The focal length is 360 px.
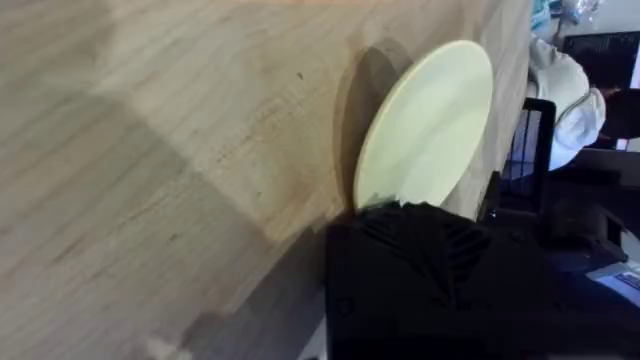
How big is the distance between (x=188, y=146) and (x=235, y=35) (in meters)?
0.037

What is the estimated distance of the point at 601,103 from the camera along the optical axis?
1379 mm

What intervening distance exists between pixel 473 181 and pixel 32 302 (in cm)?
45.2

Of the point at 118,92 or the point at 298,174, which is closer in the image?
the point at 118,92

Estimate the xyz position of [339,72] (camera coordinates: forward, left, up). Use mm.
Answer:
(161, -10, 49)

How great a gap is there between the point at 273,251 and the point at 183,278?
1.56 inches

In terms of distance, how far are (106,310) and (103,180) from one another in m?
0.032

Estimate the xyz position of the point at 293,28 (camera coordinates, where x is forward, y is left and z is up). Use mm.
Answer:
(132, 9, 56)

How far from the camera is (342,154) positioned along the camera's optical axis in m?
0.173

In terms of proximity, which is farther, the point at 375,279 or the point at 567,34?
the point at 567,34

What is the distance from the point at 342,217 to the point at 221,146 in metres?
0.084

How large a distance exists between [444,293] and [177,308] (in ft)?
0.295

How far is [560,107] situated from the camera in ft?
4.633

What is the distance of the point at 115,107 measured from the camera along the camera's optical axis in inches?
3.28

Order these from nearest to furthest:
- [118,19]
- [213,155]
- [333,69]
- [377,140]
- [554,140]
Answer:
[118,19] → [213,155] → [333,69] → [377,140] → [554,140]

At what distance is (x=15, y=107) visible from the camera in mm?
68

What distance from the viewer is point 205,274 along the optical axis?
0.112 m

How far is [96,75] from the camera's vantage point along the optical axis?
3.12 inches

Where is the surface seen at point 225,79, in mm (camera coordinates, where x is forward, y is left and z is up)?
(109, 27, 31)

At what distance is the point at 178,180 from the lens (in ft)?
0.327

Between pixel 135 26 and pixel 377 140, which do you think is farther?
pixel 377 140

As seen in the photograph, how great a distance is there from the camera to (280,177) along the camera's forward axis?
0.136 meters

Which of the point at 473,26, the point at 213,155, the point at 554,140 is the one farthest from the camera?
the point at 554,140
